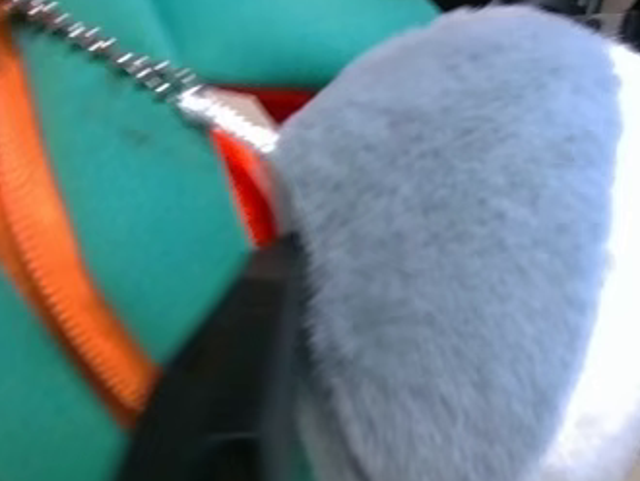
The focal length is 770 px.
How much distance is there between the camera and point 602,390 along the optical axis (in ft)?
0.280

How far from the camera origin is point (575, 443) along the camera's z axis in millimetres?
85

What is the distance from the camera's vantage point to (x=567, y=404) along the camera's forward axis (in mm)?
85

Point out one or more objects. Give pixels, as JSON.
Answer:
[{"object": "small chain", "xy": [84, 39]}, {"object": "plush toy", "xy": [472, 262]}]

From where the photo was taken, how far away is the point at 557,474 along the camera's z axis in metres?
0.086

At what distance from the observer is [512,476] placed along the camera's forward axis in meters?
0.087

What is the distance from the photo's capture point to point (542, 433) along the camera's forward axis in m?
0.086
